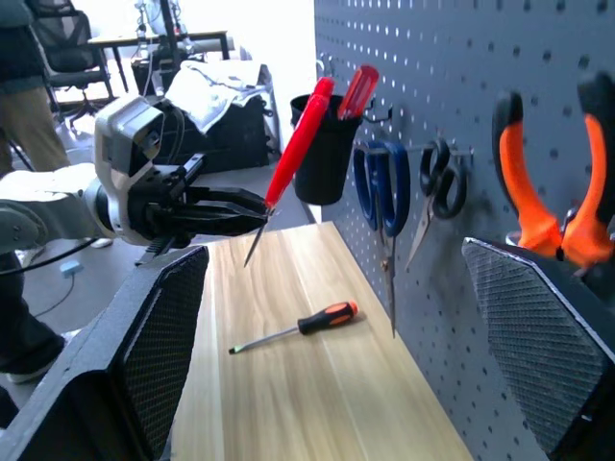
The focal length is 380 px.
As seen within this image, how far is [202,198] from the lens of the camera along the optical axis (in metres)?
0.35

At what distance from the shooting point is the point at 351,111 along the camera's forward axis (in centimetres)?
39.4

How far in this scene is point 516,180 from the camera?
179 mm

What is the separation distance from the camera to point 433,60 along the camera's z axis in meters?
0.29

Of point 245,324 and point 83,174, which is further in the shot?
point 245,324

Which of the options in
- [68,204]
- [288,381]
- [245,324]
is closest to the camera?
[68,204]

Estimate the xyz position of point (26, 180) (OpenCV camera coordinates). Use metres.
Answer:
(-0.277, -0.050, 0.378)

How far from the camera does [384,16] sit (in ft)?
1.17

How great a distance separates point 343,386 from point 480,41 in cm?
36.5

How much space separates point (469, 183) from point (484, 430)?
0.22 metres

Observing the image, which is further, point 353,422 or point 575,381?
point 353,422

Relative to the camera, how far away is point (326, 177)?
0.44 metres

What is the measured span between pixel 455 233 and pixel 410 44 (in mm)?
166

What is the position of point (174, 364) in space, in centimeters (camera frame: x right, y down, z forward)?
(-2.6, 2.8, 7.8)

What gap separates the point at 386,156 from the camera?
31.8cm

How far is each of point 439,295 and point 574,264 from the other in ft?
0.65

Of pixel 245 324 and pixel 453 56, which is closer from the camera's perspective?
pixel 453 56

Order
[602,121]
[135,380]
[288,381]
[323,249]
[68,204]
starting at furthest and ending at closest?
1. [323,249]
2. [288,381]
3. [68,204]
4. [602,121]
5. [135,380]

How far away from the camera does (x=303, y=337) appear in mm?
504

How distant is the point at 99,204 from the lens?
1.136 ft

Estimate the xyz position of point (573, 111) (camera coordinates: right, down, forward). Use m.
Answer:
(0.136, -0.059, 0.187)

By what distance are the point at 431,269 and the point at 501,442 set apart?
153mm

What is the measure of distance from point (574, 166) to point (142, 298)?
21.2cm
